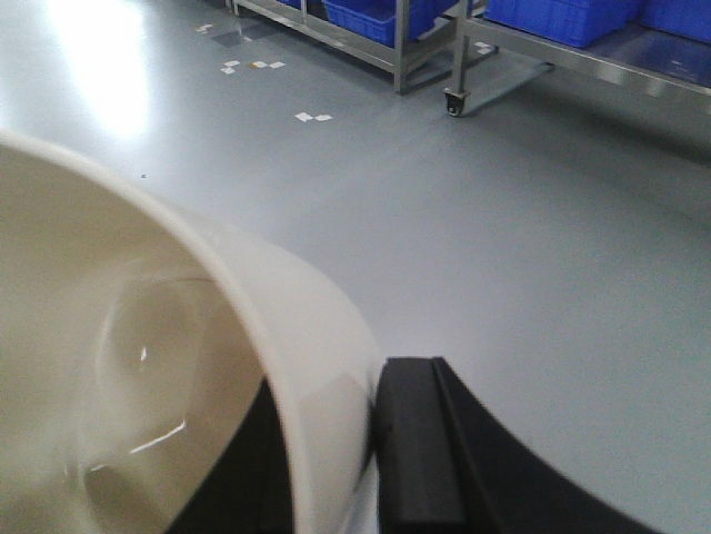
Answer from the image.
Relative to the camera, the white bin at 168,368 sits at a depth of 18.8 cm.
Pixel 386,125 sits 210.2 cm from the camera.
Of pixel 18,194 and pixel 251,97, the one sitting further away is pixel 251,97.
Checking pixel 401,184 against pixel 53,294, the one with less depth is pixel 53,294.
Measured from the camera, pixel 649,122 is 210.3 cm away.
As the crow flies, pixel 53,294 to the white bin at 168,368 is 4.4 cm.
